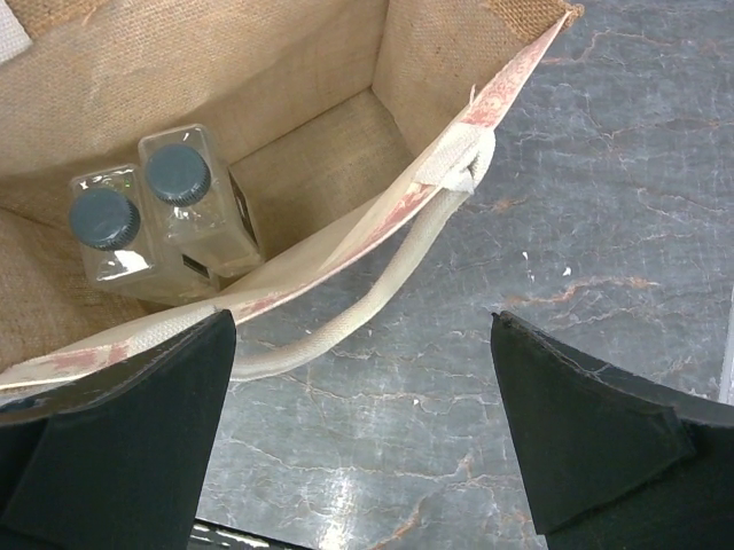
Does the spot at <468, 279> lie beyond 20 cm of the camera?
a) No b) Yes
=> b) Yes
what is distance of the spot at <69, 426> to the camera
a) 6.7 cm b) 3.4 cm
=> a) 6.7 cm
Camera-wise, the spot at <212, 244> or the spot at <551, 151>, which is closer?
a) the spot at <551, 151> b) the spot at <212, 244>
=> b) the spot at <212, 244>
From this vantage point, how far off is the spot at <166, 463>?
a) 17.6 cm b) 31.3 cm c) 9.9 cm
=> c) 9.9 cm
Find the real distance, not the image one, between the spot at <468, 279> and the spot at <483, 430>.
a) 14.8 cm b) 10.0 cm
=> a) 14.8 cm
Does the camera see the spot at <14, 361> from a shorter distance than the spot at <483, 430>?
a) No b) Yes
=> b) Yes
